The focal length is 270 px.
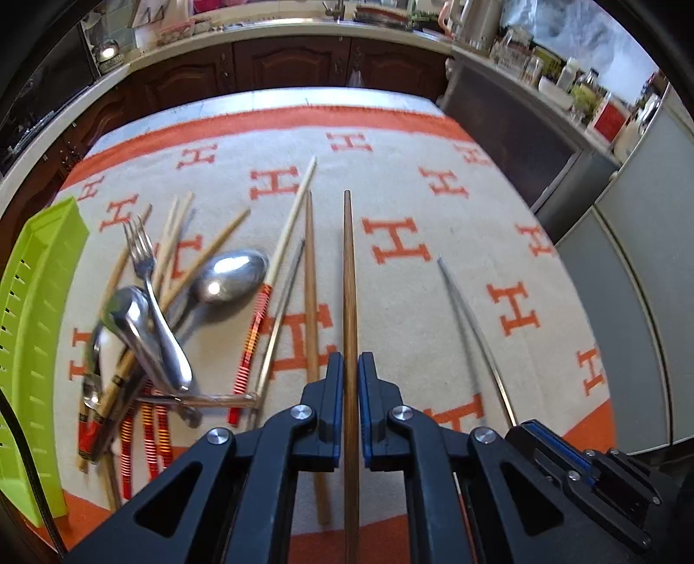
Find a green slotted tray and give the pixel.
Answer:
(31, 330)

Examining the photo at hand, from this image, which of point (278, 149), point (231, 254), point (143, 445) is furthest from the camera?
point (278, 149)

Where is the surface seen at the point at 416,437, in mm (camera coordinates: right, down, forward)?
(21, 43, 70)

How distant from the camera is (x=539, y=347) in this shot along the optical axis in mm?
178

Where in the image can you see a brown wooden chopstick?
(349, 278)

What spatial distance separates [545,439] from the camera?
0.290 feet

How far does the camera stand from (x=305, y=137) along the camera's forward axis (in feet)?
0.88

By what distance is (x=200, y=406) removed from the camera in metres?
0.12

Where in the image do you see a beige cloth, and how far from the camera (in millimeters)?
(434,278), 196 millimeters

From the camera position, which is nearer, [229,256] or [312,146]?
[229,256]

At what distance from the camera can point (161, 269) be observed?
0.17 meters

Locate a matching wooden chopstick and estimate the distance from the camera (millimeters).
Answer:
(311, 282), 181 millimeters

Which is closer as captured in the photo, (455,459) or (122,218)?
(455,459)

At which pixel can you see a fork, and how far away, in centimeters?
(141, 252), 17.4 centimeters

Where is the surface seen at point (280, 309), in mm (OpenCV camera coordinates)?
(-42, 10, 169)

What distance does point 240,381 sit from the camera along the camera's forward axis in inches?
5.63

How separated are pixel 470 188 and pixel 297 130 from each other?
21.6 centimetres

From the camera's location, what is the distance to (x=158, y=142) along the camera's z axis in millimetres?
254

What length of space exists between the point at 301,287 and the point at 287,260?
2.5cm

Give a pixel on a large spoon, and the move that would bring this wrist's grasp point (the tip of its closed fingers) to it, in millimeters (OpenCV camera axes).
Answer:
[230, 276], offset (-75, -47, 32)

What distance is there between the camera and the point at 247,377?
0.15 meters

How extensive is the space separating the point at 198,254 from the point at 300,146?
0.17 metres

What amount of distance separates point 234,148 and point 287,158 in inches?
2.71
